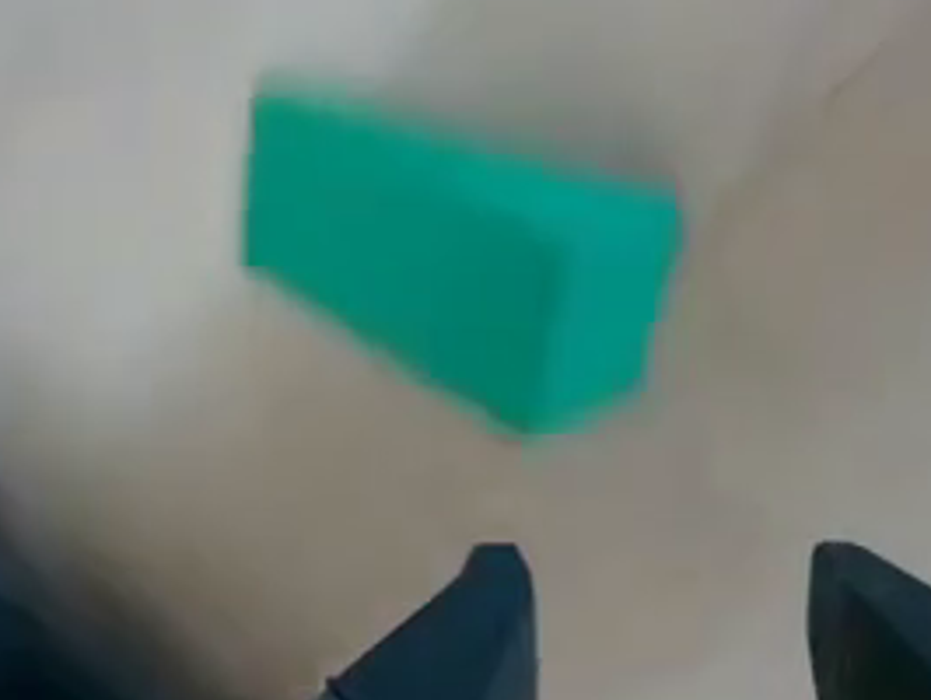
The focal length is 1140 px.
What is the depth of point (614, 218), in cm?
14.5
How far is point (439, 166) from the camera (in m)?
0.149
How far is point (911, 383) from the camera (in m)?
0.157
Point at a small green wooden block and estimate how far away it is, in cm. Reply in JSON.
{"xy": [456, 260], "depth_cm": 14.7}
